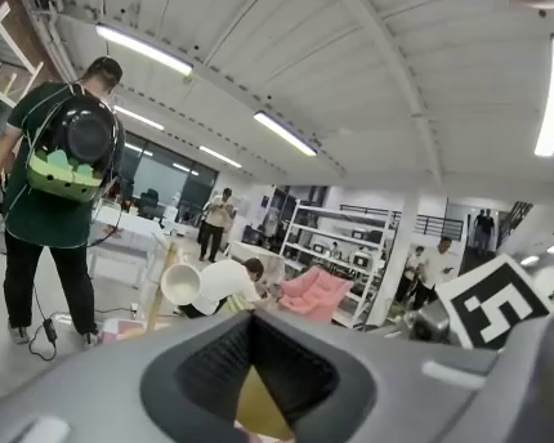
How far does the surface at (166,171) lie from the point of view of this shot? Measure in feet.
It's roughly 15.0 ft from the lens.

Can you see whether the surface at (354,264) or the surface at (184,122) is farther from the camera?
I'd go with the surface at (184,122).

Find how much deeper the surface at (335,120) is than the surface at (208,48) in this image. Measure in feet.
About 2.8 ft further away.

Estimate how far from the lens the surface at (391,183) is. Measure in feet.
Looks like 11.2 ft.

